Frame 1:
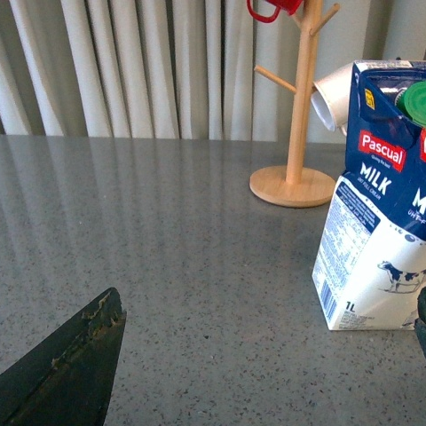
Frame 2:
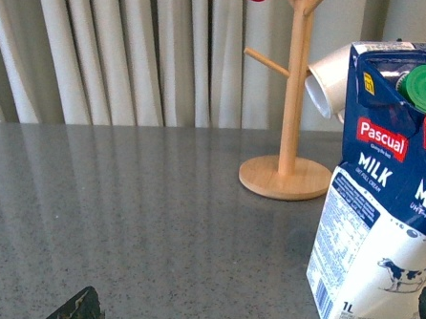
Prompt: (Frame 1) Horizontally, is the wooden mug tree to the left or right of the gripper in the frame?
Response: Right.

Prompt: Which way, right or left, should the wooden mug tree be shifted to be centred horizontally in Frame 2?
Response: Left.

